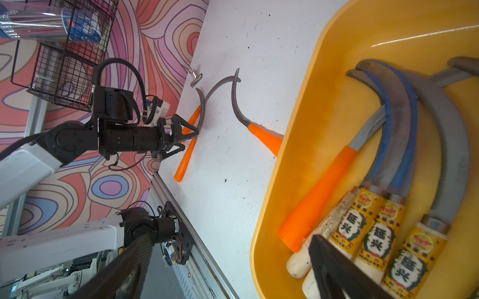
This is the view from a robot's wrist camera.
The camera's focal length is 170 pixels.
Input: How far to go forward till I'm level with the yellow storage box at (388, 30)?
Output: Approx. 7.1 inches
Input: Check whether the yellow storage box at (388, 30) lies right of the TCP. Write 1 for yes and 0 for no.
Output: 1
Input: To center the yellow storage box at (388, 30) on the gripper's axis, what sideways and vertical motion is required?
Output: 7.4 inches right, then 4.6 inches up
